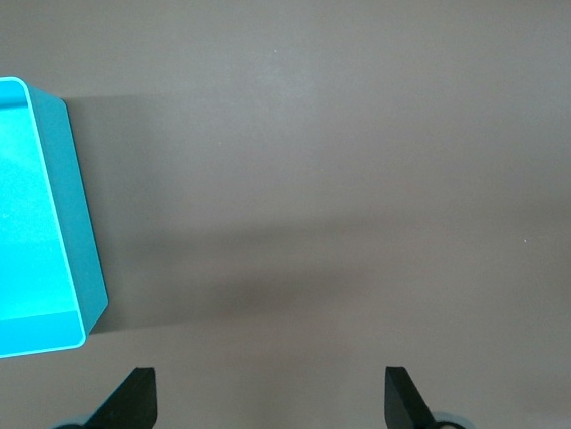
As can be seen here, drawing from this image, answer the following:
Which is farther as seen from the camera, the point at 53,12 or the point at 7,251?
the point at 7,251

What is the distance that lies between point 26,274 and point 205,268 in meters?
0.26

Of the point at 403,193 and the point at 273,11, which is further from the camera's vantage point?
the point at 403,193

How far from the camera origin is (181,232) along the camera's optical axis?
0.57 m

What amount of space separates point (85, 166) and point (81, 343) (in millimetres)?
236

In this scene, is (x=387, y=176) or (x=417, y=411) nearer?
(x=417, y=411)

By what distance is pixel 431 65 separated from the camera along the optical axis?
542mm

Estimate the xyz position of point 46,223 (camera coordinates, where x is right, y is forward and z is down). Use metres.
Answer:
(-0.338, 0.556, 0.013)

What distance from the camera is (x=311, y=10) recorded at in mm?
521

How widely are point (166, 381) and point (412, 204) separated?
47.3 centimetres

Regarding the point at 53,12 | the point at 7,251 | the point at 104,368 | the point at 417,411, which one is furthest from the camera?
the point at 104,368

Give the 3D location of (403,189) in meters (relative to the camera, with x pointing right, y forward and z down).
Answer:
(0.176, 0.574, -0.037)

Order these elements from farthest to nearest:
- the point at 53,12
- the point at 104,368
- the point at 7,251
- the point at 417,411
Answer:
the point at 104,368, the point at 7,251, the point at 53,12, the point at 417,411

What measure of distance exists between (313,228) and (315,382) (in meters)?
0.26

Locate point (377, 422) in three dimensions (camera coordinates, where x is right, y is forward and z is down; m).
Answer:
(0.158, 0.648, 0.356)

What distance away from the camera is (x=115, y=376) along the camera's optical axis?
0.60 m

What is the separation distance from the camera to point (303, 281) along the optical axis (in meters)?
0.59

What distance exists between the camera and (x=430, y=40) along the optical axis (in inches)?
21.10

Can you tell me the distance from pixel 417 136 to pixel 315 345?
356mm

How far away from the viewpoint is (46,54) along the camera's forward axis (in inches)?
20.27

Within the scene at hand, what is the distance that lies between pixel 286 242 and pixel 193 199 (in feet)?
0.49

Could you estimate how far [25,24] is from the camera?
1.663 ft

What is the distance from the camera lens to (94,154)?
0.54 m
